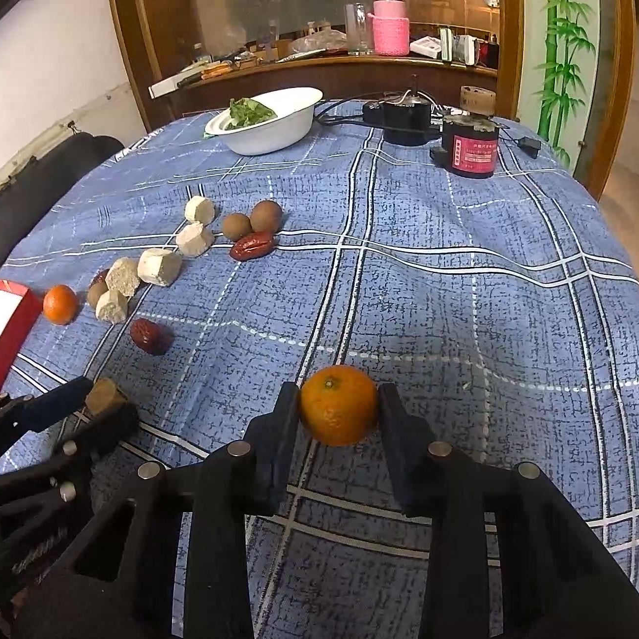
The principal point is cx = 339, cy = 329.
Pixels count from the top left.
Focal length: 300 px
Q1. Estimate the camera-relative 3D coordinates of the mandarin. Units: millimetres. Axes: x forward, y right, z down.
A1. [106, 1, 30]

